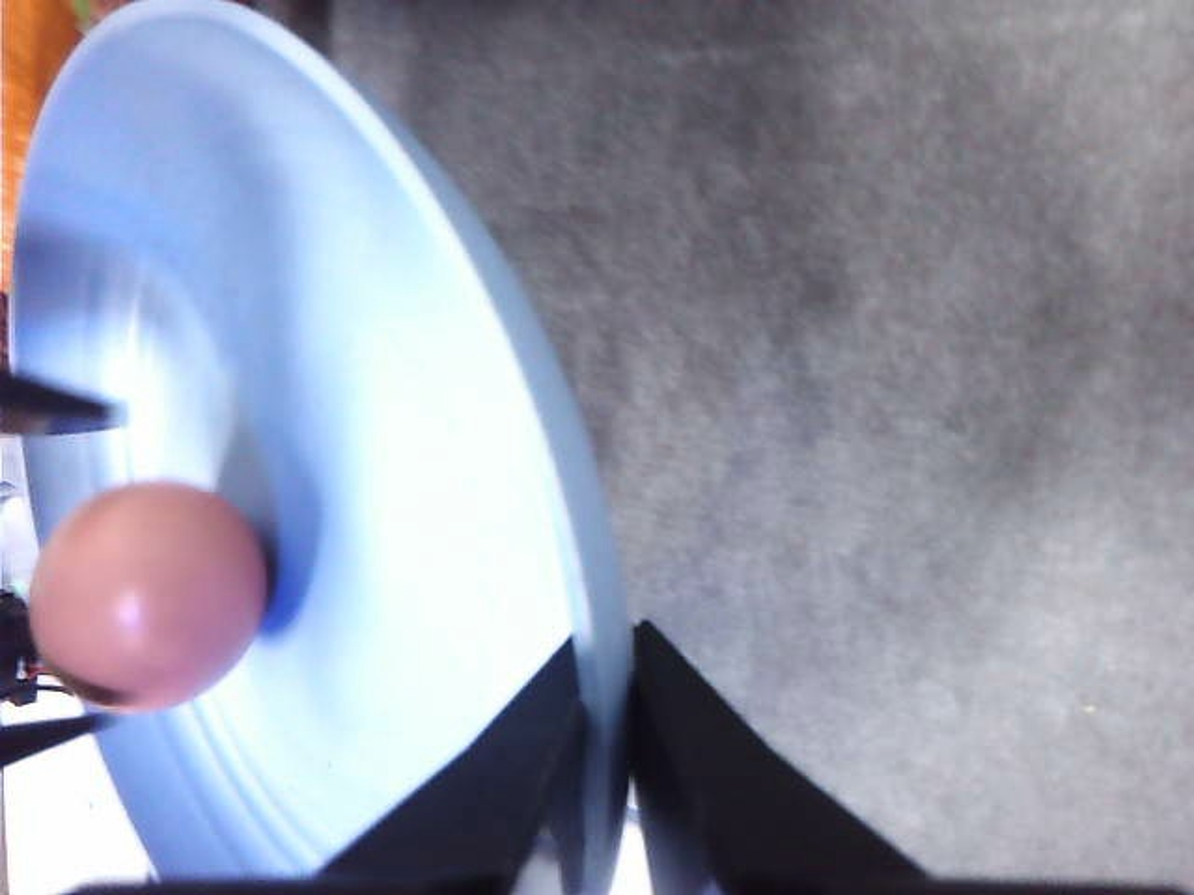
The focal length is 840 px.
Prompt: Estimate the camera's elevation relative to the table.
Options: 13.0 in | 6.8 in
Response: 6.8 in

